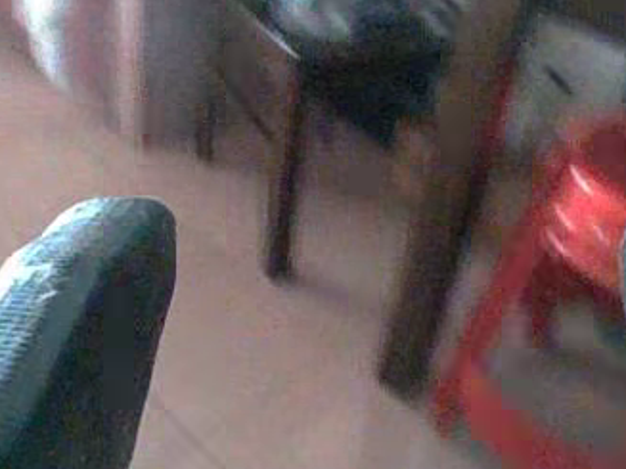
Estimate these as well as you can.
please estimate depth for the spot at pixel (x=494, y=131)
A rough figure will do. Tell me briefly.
Looking through the camera, the spot at pixel (x=494, y=131) is about 90 centimeters away.
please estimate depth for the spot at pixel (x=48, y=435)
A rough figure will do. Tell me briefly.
Looking through the camera, the spot at pixel (x=48, y=435) is about 7 centimeters away.
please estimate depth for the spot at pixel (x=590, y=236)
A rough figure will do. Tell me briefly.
Looking through the camera, the spot at pixel (x=590, y=236) is about 84 centimeters away.
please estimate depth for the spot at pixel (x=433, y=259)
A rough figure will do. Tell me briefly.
Looking through the camera, the spot at pixel (x=433, y=259) is about 100 centimeters away.
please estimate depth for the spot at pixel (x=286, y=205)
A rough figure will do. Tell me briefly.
Looking through the camera, the spot at pixel (x=286, y=205) is about 124 centimeters away.
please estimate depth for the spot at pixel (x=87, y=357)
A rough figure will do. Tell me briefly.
Looking through the camera, the spot at pixel (x=87, y=357) is about 7 centimeters away.
